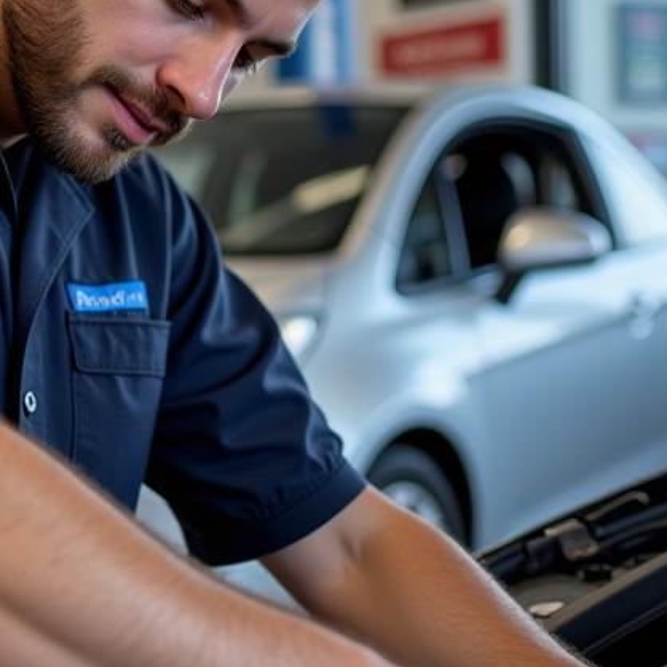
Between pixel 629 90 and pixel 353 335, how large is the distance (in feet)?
16.4

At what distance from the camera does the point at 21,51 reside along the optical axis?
1306 mm

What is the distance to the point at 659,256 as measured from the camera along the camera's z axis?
4500 millimetres

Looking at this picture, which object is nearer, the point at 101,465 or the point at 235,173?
the point at 101,465

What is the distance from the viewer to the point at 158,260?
1478 millimetres

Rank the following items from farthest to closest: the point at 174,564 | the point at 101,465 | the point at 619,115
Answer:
the point at 619,115 > the point at 101,465 > the point at 174,564

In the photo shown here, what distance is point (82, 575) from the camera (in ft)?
2.75

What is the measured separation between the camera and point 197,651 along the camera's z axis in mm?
847

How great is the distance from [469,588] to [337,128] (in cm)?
266

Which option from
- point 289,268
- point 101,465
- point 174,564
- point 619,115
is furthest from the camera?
point 619,115

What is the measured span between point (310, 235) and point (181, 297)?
2.14 m

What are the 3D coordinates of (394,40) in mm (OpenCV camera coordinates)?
(325, -1567, 9222)

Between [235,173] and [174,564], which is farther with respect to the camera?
[235,173]

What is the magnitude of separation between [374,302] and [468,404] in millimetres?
324

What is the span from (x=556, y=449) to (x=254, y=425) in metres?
2.58

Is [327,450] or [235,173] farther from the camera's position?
[235,173]

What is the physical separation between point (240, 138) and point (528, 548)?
2377 millimetres

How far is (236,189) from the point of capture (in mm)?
3849

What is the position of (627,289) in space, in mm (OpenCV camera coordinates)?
(711, -108, 4265)

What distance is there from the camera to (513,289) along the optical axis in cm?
384

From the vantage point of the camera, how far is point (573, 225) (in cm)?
386

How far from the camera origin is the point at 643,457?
4313 mm

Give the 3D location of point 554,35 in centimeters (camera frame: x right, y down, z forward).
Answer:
(104, -141, 826)
